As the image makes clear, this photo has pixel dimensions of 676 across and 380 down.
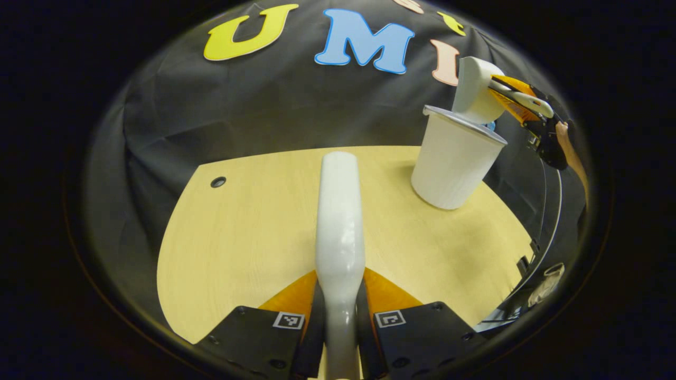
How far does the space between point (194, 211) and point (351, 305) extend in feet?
1.53

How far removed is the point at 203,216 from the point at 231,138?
31.8 cm

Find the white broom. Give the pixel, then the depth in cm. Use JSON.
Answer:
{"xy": [340, 227], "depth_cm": 12.1}

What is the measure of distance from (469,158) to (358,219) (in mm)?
334

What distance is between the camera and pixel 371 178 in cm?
49.6

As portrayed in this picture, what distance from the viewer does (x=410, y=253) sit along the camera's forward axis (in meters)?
0.30

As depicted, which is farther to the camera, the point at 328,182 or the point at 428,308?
the point at 328,182

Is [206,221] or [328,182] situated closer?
[328,182]

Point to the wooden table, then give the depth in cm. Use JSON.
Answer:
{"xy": [243, 237], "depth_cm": 30.5}

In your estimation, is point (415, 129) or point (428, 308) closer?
point (428, 308)

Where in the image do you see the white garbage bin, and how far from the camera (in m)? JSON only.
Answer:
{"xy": [451, 163], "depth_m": 0.321}

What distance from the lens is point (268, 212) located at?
36.6cm

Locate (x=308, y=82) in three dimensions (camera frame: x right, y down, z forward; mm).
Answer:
(-91, -389, 412)

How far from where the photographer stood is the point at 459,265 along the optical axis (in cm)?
26.9

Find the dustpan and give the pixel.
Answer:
(475,89)

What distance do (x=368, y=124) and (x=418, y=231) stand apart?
0.46 metres

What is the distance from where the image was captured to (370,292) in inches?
3.85

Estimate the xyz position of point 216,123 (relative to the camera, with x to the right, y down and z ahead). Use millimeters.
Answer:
(-402, -261, 405)

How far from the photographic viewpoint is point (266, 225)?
33.8cm

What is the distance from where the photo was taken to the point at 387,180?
0.50 metres

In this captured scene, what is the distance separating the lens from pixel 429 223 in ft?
1.21
